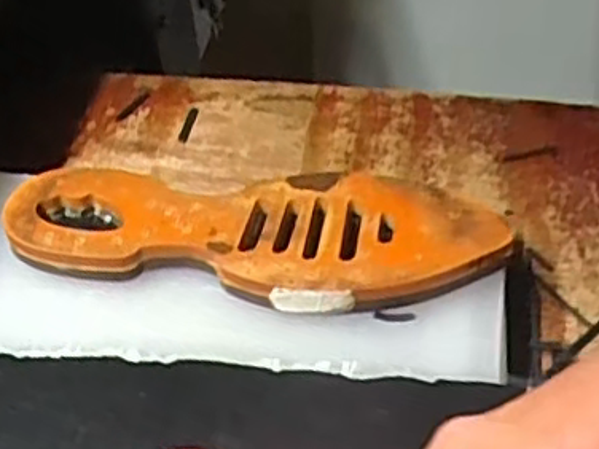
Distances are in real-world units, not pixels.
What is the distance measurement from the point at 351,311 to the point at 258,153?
0.217 metres

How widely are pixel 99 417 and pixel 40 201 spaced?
0.167m

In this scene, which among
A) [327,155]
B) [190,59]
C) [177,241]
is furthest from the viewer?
[190,59]

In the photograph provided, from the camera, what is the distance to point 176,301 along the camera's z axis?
20.68 inches

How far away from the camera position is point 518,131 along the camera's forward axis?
0.682 metres

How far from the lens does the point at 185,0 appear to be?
0.916 m

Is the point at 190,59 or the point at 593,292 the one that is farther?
the point at 190,59

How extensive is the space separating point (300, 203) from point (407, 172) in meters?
0.132

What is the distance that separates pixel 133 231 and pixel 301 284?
0.363 ft

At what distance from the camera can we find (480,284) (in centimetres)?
52.6

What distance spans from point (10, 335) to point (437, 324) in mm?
240

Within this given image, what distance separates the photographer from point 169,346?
19.73 inches

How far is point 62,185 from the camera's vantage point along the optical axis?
0.579 meters

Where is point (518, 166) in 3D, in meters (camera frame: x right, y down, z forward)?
(0.154, -0.041, 0.661)

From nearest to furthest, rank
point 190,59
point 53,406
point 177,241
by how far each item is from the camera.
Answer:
point 53,406
point 177,241
point 190,59

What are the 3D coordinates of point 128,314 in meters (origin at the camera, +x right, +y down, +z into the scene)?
(-0.097, 0.051, 0.514)

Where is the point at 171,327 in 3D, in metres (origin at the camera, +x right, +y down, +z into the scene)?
(-0.072, 0.058, 0.510)

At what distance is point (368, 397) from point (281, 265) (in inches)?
3.50

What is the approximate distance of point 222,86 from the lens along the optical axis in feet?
2.445

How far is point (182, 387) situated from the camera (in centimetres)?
48.3

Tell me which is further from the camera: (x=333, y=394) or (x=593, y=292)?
(x=593, y=292)

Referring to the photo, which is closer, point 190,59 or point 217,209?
point 217,209

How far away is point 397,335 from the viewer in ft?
1.654
